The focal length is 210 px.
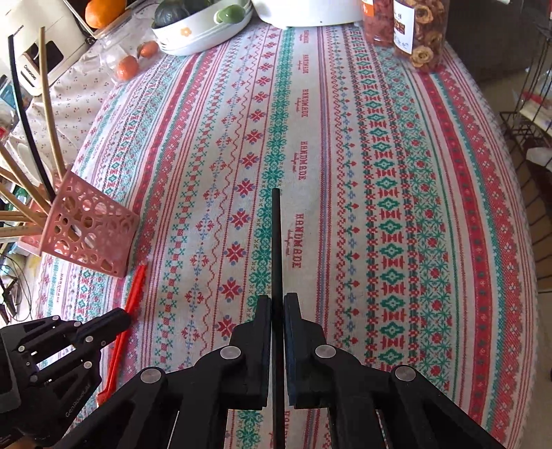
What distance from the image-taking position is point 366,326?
0.153m

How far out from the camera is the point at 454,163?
0.565 feet

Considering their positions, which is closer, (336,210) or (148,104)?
(336,210)

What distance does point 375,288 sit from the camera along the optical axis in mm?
161

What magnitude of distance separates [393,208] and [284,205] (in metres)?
0.084

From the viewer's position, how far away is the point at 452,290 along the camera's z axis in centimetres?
14.2

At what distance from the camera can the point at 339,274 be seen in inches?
6.74

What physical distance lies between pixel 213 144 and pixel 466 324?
27.3 centimetres

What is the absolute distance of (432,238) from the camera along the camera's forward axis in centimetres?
16.0

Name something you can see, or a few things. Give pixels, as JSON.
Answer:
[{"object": "black chopstick", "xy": [276, 242]}]

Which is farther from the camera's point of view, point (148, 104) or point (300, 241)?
point (148, 104)

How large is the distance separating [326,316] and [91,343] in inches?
7.12

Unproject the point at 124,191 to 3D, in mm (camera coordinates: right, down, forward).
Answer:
(-181, -48, 261)

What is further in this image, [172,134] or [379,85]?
[172,134]

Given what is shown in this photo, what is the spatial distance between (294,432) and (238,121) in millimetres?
280

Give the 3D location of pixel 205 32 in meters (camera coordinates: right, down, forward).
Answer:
(-0.106, -0.296, 0.281)

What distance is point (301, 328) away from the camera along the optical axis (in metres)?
0.093

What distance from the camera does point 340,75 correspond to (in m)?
0.236
